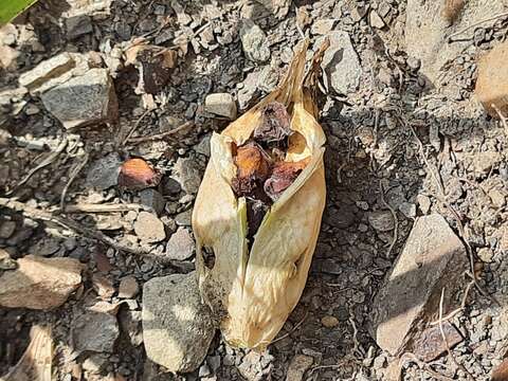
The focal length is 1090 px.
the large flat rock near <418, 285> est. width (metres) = 0.012
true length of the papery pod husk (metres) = 0.052
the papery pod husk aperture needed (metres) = 0.021
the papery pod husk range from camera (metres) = 0.178
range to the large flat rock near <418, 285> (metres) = 0.190
